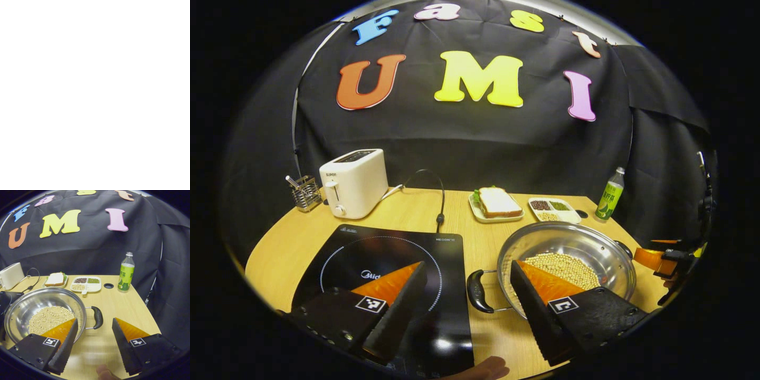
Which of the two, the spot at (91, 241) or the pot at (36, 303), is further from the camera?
the spot at (91, 241)
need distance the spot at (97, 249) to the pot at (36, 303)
about 23.1 in
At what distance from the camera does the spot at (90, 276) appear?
about 20.6 in
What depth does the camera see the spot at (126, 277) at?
about 13.9 in
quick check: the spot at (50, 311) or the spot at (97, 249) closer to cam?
the spot at (50, 311)
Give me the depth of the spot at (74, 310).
about 10.1 in
